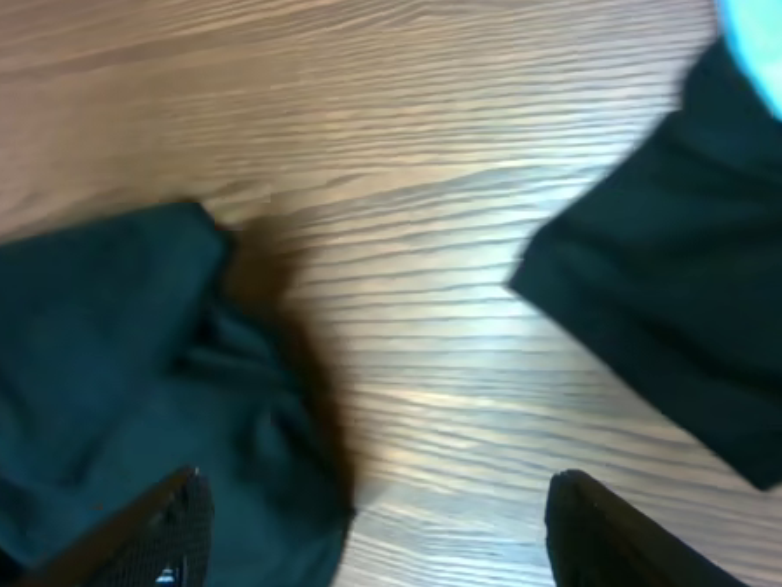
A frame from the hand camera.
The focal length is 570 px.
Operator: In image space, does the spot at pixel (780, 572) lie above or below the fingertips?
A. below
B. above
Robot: A. below
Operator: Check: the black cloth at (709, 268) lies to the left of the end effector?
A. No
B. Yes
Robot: A. No
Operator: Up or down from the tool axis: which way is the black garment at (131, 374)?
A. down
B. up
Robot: A. down
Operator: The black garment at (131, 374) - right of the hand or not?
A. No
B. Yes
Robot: A. No
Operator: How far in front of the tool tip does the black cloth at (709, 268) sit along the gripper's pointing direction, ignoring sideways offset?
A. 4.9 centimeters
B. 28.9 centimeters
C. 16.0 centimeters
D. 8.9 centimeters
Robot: C. 16.0 centimeters
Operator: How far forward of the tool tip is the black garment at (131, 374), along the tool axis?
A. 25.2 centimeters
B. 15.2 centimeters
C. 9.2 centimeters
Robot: B. 15.2 centimeters
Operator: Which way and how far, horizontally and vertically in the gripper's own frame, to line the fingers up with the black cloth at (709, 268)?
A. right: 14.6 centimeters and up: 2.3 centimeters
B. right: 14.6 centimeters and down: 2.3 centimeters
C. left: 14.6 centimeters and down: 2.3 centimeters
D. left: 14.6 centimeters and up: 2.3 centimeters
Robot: B. right: 14.6 centimeters and down: 2.3 centimeters
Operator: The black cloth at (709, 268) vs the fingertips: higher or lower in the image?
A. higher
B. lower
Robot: A. higher
